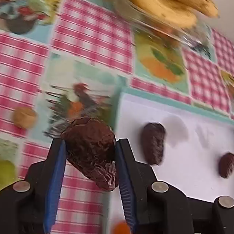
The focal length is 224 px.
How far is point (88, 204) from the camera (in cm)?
22.6
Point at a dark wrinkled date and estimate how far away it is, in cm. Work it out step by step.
Position in the image: (92, 148)
Edges: (79, 171), (113, 132)
Size in the image = sqrt((113 - 79)**2 + (171 - 132)**2) = 52 px
Physical size ~ 3.1 cm
Depth = focal length * physical size / size in the image = 224 * 3.1 / 52 = 13.4 cm
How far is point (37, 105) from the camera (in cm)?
25.4
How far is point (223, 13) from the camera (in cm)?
47.5
